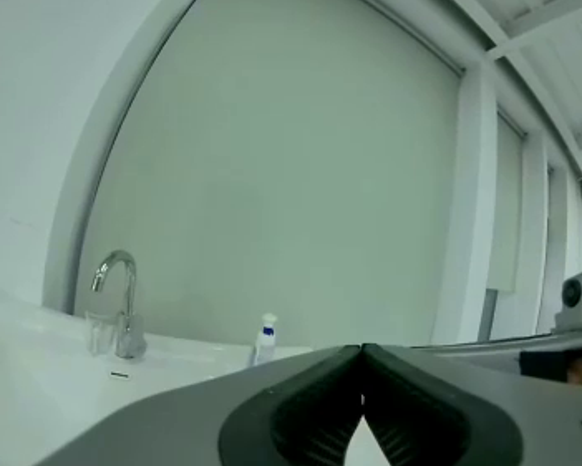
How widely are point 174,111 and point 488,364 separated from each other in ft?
3.152

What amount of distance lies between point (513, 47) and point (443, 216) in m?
1.288

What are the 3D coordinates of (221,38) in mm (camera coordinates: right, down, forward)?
(-297, -715, 824)

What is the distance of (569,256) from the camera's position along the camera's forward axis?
158.6 centimetres

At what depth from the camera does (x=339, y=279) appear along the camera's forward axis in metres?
0.954

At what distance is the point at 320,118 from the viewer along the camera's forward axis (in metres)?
0.946

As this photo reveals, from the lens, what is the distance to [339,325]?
0.951 m

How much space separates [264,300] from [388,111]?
1.000 m

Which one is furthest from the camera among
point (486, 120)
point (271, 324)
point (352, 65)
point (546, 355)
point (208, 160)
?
point (486, 120)

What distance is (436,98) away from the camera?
1186mm

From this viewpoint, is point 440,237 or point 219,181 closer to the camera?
point 219,181

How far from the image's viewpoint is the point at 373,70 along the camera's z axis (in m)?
1.041

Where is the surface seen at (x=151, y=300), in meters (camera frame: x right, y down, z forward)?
(-0.435, 0.204, 0.755)

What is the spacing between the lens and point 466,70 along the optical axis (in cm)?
124.1

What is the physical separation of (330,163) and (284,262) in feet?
1.385

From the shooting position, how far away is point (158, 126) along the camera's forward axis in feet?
2.523

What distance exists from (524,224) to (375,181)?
1627mm

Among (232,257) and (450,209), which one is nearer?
(232,257)

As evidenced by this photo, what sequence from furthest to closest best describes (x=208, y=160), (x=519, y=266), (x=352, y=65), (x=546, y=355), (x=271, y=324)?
(x=519, y=266) → (x=352, y=65) → (x=208, y=160) → (x=271, y=324) → (x=546, y=355)

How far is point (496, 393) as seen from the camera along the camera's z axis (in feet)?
0.165

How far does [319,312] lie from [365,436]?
0.555m

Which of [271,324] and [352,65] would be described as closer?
[271,324]

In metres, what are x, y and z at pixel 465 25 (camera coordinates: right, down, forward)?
(1.023, -1.375, 1.070)
